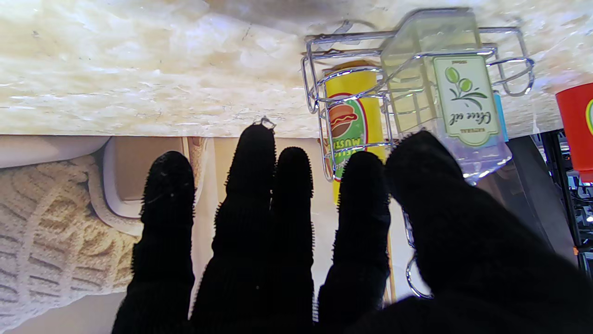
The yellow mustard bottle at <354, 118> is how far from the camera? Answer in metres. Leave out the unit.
0.207

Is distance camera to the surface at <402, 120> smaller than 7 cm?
No.

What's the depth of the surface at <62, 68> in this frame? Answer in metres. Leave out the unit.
0.177

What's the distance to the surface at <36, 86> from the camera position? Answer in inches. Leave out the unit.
7.7

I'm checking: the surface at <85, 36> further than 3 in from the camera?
Yes.

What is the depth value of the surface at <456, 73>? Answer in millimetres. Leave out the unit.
152

